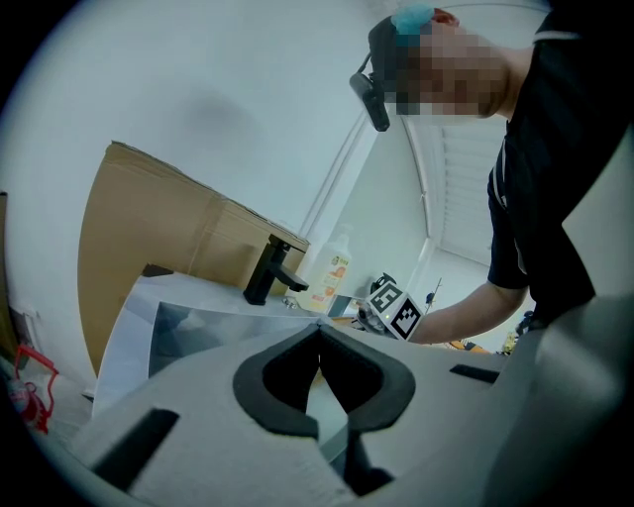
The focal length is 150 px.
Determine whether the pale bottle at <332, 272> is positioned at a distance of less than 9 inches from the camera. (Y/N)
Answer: N
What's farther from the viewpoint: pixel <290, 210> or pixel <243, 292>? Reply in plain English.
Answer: Farther: pixel <290, 210>
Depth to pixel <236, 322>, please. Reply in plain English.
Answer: Roughly 10.5 inches.
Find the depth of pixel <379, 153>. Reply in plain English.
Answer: Roughly 40.4 inches.
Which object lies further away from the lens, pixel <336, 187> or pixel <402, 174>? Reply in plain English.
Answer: That's pixel <402, 174>.
